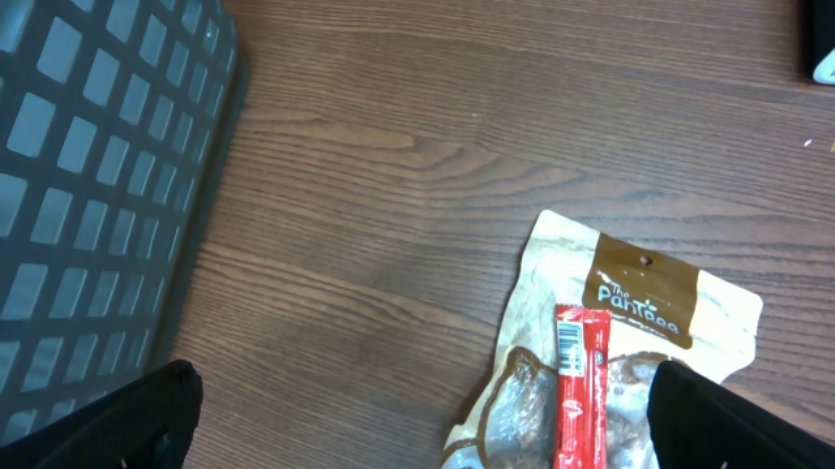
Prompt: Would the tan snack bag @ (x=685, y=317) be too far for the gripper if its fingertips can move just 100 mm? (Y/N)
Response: Y.

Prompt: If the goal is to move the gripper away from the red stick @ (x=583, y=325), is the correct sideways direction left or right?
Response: Left.

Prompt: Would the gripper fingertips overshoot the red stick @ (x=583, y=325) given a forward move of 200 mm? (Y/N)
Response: Y.

